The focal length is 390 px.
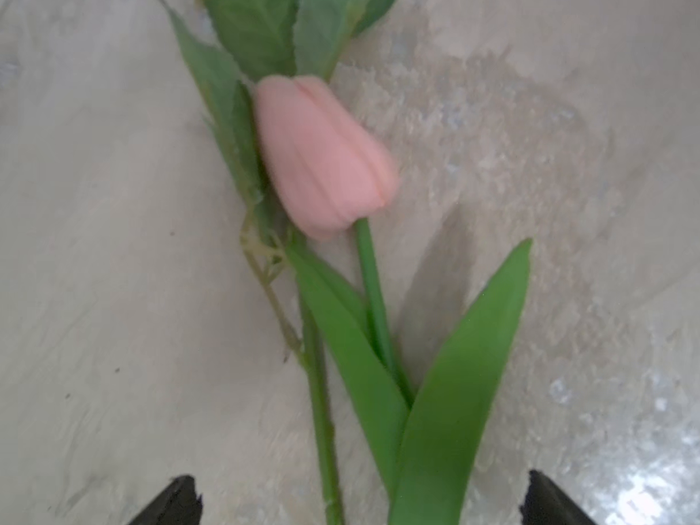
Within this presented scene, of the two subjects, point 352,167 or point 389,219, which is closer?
point 352,167

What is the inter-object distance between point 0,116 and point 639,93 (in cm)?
25.0

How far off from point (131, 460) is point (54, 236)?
91 mm

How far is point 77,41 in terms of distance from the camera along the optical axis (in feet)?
0.566

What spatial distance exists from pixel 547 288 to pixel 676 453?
0.181 feet

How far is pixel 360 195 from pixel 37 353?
15.2 centimetres

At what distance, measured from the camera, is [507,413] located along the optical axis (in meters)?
0.117

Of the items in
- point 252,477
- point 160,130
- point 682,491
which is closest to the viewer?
point 682,491

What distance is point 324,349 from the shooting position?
0.436 feet

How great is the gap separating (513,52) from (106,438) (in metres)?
0.197

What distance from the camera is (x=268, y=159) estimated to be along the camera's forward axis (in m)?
0.112

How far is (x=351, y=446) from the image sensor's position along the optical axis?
0.127m

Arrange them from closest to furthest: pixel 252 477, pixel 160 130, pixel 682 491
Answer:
pixel 682 491, pixel 252 477, pixel 160 130

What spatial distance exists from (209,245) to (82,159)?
0.069 m

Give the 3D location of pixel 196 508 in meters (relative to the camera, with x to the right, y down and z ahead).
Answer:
(-0.038, 0.057, 0.095)

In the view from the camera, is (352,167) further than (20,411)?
No

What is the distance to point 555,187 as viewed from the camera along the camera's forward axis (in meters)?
0.121

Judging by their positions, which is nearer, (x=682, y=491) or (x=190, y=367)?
(x=682, y=491)

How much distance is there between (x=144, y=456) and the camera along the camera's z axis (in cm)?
14.6

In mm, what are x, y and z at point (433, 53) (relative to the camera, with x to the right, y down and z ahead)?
(29, -66, 134)

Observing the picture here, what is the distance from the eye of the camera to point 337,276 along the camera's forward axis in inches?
5.06

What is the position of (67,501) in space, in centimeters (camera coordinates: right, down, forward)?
(-11.1, 8.9, 15.2)

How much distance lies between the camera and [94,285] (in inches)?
6.24
